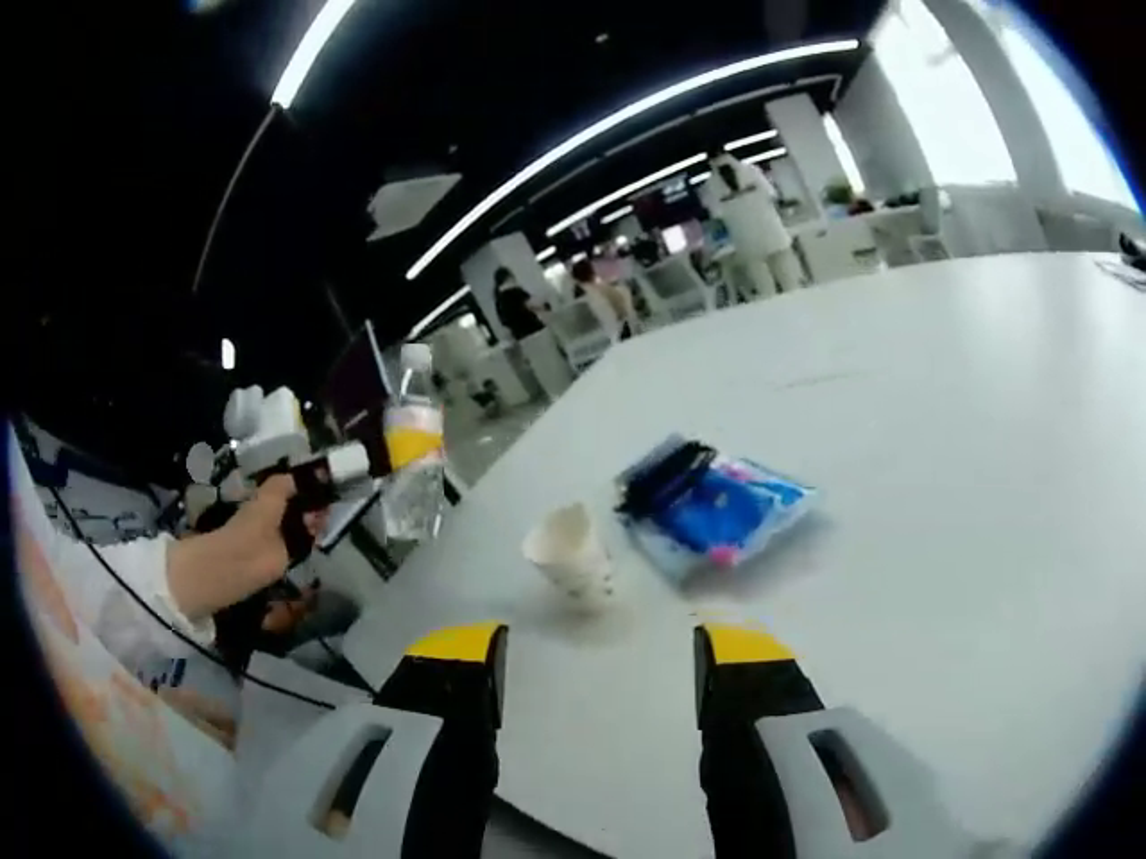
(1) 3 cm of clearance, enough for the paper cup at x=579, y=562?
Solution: No
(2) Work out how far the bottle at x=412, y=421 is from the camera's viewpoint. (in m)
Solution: Approx. 0.288 m
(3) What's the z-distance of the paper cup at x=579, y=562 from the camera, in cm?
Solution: Approx. 29.0 cm
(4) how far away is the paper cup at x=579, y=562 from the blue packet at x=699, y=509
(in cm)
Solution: Approx. 12.7 cm
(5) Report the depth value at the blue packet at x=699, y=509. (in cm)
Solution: Approx. 34.4 cm
